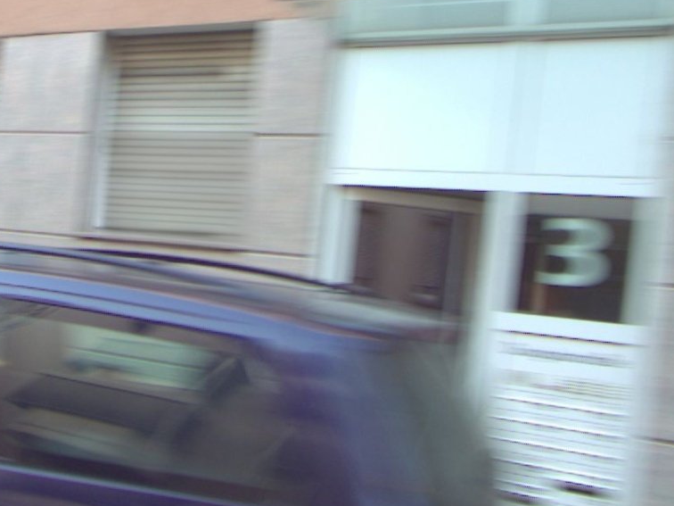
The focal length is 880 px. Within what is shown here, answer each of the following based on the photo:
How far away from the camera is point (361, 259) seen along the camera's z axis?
6798mm

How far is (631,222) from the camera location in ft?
21.8

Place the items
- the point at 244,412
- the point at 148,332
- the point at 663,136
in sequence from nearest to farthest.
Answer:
the point at 148,332 < the point at 244,412 < the point at 663,136

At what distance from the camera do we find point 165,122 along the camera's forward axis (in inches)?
245

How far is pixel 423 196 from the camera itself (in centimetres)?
570

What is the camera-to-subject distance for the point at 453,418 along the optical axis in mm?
2192

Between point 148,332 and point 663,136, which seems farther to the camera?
point 663,136

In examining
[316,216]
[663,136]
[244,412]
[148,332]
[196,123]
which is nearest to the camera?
[148,332]

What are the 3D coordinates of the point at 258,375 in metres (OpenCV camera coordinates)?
(-0.18, 0.27, 2.02)

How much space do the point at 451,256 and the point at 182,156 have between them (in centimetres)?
407

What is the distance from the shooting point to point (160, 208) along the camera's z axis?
623 centimetres

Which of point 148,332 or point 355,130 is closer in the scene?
point 148,332

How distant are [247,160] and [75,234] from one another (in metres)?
1.36

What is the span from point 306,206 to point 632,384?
2.02 m

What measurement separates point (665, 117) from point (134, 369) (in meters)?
3.77

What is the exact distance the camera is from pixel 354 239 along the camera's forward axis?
570 centimetres

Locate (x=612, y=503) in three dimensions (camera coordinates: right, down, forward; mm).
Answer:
(1502, 1360, 5333)

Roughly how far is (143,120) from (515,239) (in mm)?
2691

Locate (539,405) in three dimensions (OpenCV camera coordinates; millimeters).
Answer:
(1079, 814, 5159)

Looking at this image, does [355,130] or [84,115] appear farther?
[84,115]

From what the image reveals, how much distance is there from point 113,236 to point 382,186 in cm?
204

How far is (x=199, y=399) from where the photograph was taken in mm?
2896

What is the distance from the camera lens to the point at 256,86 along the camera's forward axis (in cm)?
599
